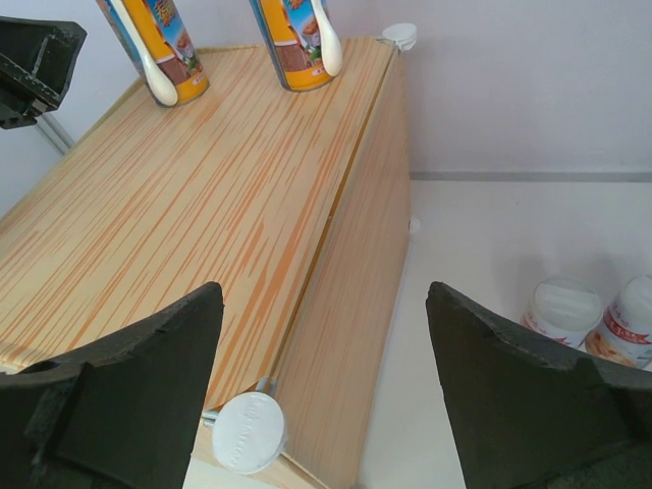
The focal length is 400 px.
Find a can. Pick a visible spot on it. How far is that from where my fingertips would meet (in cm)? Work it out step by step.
Where the fingertips would meet: at (324, 289), depth ~ 14.9 cm
Can: at (286, 20), depth ~ 34.0 cm
Ahead = object depth - fingertip depth = 34.0 - 14.9 = 19.1 cm
Right of the fingertips ~ -3.5 cm
Down from the fingertips ~ -20.9 cm
Total distance = sqrt(ahead**2 + right**2 + down**2) = sqrt(19.1**2 + (-3.5)**2 + (-20.9)**2) = 28.5 cm
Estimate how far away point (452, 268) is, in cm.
59.0
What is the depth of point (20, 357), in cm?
24.4
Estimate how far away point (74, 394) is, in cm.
6.0
